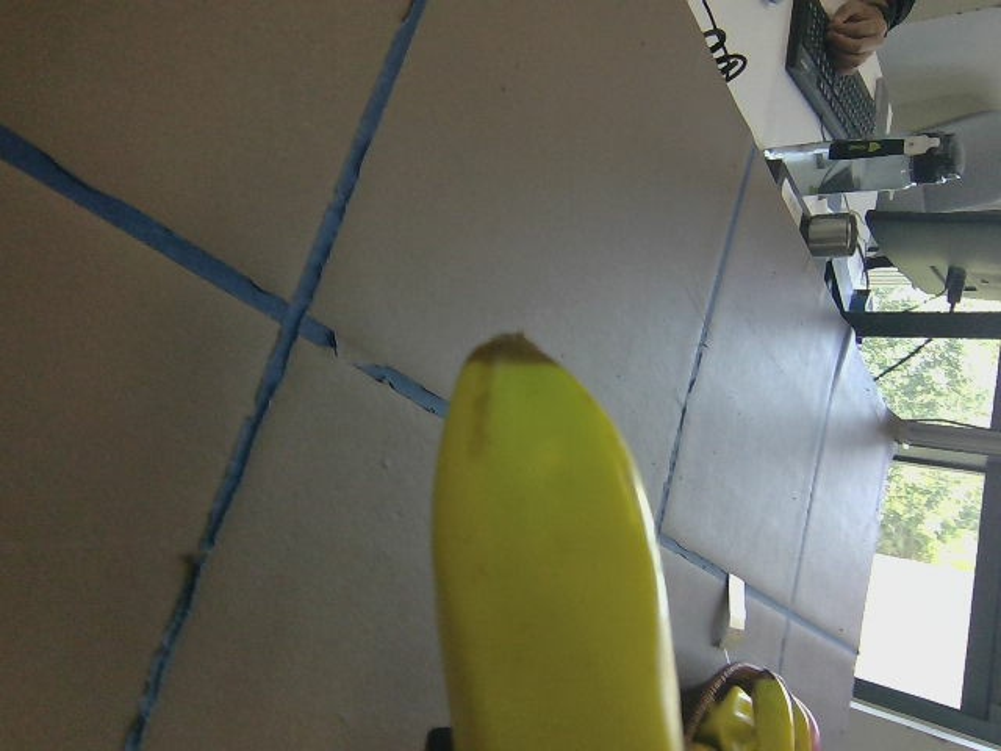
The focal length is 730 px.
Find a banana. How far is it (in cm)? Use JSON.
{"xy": [557, 653], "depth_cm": 10.4}
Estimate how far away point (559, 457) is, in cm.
11.9
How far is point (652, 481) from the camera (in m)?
0.610
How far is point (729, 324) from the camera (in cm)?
71.0
